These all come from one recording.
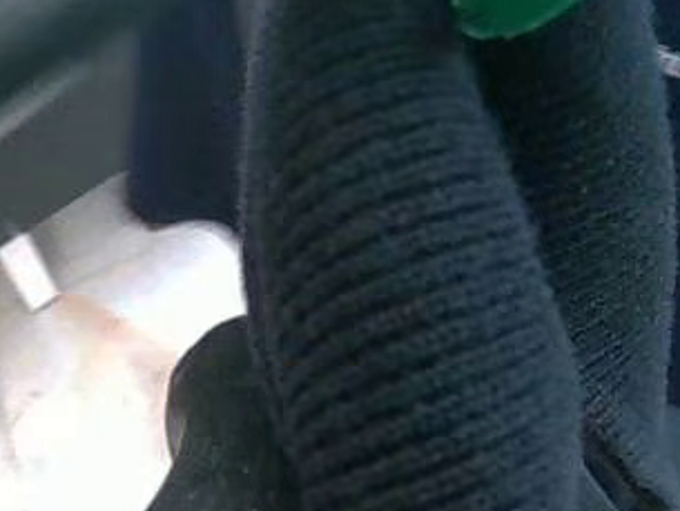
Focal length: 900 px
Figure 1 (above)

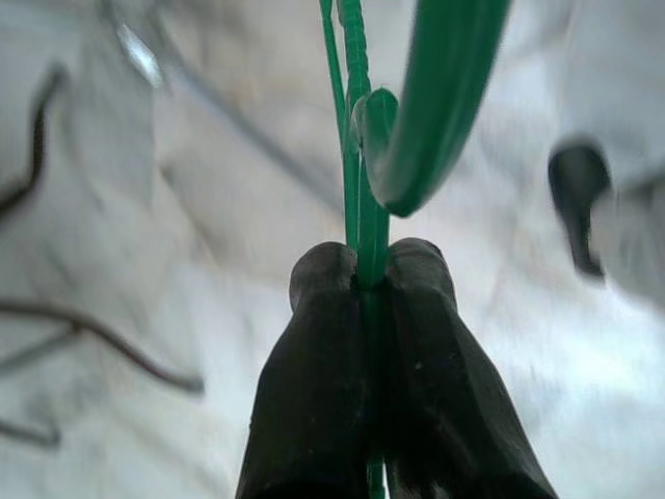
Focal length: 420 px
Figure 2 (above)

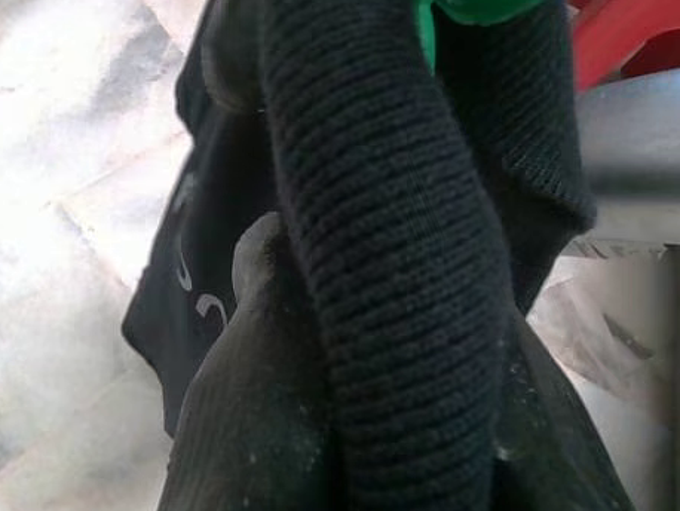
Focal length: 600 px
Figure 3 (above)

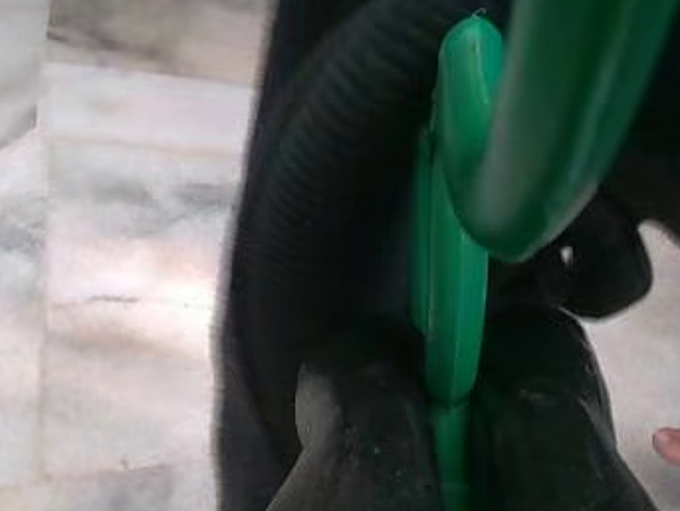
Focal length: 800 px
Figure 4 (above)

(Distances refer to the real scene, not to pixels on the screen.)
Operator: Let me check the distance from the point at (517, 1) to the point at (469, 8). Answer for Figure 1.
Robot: 3 millimetres.
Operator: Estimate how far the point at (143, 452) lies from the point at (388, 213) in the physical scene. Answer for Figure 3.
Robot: 750 millimetres.
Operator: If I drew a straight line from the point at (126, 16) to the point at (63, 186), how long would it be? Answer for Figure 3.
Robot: 291 millimetres.
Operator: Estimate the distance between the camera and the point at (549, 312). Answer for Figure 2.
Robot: 576 millimetres.
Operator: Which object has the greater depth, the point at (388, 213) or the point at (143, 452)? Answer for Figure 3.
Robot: The point at (143, 452).
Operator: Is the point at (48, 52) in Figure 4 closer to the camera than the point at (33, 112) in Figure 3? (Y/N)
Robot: N.
